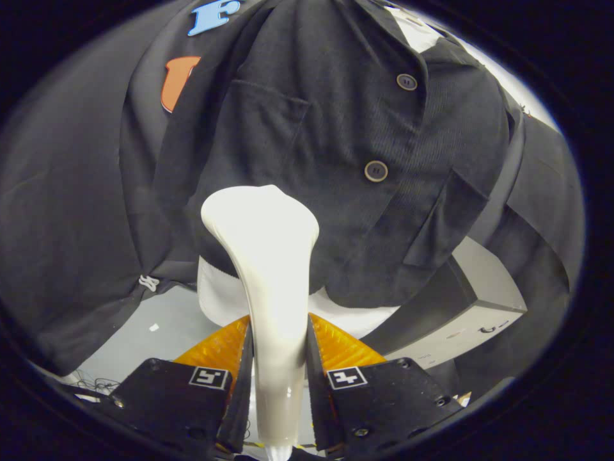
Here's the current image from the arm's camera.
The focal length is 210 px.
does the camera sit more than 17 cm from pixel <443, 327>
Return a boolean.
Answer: true
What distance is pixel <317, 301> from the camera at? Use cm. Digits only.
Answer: 29.4
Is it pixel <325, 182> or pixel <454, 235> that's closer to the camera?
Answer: pixel <325, 182>
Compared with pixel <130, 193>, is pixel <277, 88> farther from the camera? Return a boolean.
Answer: false
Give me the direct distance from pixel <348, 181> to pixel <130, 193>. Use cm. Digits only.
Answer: 89.9
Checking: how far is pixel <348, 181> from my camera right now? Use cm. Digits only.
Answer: 19.6
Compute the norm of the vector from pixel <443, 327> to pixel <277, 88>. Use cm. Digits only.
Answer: 42.6
